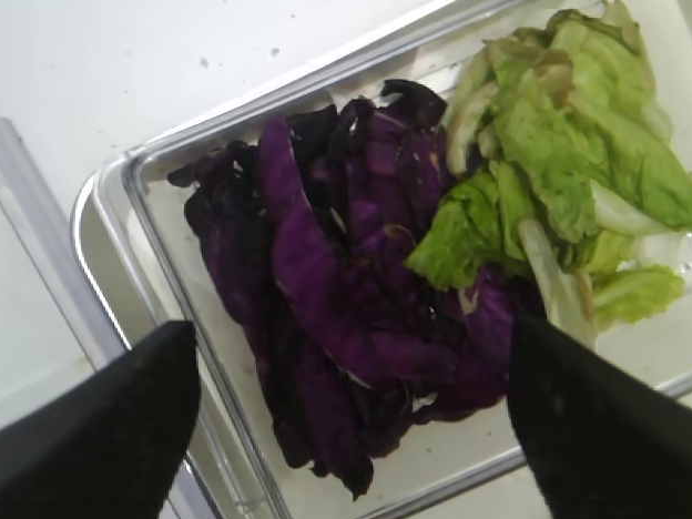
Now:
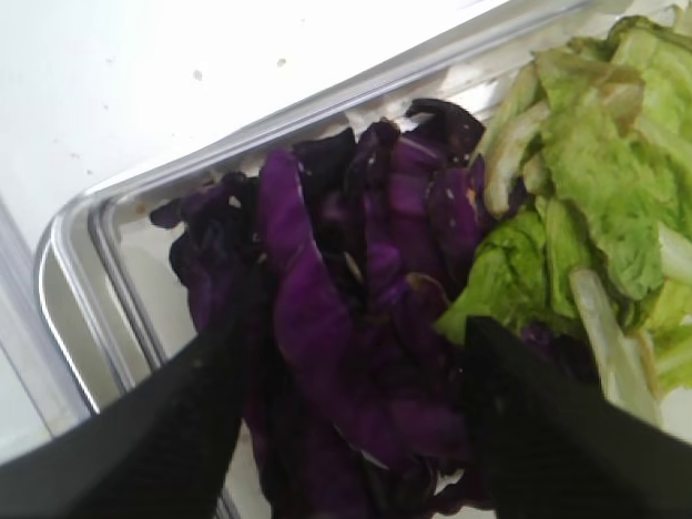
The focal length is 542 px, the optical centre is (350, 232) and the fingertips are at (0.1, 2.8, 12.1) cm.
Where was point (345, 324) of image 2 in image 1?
[331, 261]
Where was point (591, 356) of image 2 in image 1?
[538, 291]
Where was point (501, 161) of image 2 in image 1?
[459, 130]
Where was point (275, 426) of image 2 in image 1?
[275, 351]
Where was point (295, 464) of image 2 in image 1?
[292, 382]
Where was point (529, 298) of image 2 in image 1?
[484, 243]
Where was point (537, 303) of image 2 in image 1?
[493, 249]
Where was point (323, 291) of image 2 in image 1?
[312, 233]
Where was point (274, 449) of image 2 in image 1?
[275, 371]
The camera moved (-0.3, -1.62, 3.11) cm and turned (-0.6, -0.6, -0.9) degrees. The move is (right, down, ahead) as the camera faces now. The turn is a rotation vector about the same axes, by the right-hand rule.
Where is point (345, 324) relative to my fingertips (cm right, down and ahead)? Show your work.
Match in image 1: (331, 261)
Lens distortion: small
With the camera's turn undone = (331, 261) rotated by (0.6, 0.6, 0.9) degrees = (336, 255)
Parallax in y = 255 - 324 = -69 px
Pixels from centre = 255 - 232 = 23 px
Depth = (focal length · move down - pixels from centre · move ahead) / parallax = (542 · (-1.62) - 23 · 3.11) / (-69) = (-878.04 - 71.53) / (-69) = -949.57 / (-69) = 13.8 cm
Right of the camera = (x - centre x) · depth / focal length = (345 - 350) · 13.8 / 542 = -0.1 cm
Down from the camera = (y - centre y) · depth / focal length = (324 - 232) · 13.8 / 542 = 2.3 cm
From the fingertips = (right, down, depth) - fingertips = (-0.1, 2.3, 13.8) - (0.1, 2.8, 12.1) = (-0.2, -0.5, 1.7) cm
Would the fingertips close on that exact spot? no
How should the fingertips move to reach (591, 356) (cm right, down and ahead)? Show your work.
Match in image 1: (538, 291)
Lens distortion: small
With the camera's turn undone = (538, 291) rotated by (0.6, 0.6, 0.9) degrees = (543, 288)
Parallax in y = 288 - 356 = -68 px
Pixels from centre = 288 - 232 = 56 px
Depth = (focal length · move down - pixels from centre · move ahead) / parallax = (542 · (-1.62) - 56 · 3.11) / (-68) = (-878.04 - 174.16) / (-68) = -1052.2 / (-68) = 15.5 cm
Right of the camera = (x - centre x) · depth / focal length = (591 - 350) · 15.5 / 542 = 6.9 cm
Down from the camera = (y - centre y) · depth / focal length = (356 - 232) · 15.5 / 542 = 3.5 cm
From the fingertips = (right, down, depth) - fingertips = (6.9, 3.5, 15.5) - (0.1, 2.8, 12.1) = (6.8, 0.7, 3.4) cm
Would the fingertips close on that exact spot? no
